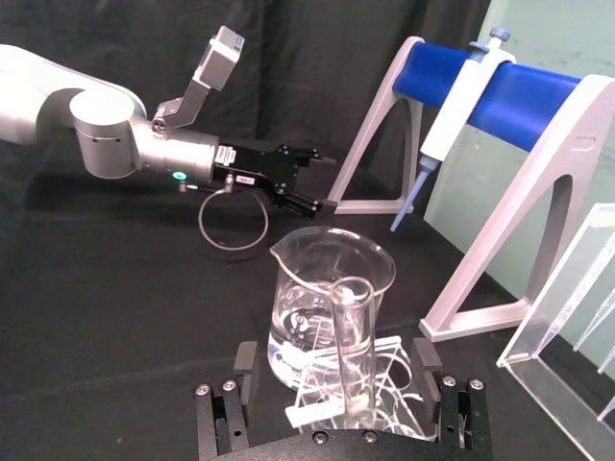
**Question:** Say which is nearer to the lens: the point at <131, 59> or the point at <413, 285>.
**Answer:** The point at <413, 285>

**Question:** Say which is nearer to the lens: the point at <250, 95> or the point at <386, 301>.
**Answer:** The point at <386, 301>

**Question:** Say which is nearer to the lens: the point at <36, 142> or the point at <314, 95>.
**Answer:** The point at <36, 142>

**Question:** How far is the point at <103, 132> from me, looking through this camera?
**Answer:** 15.1in

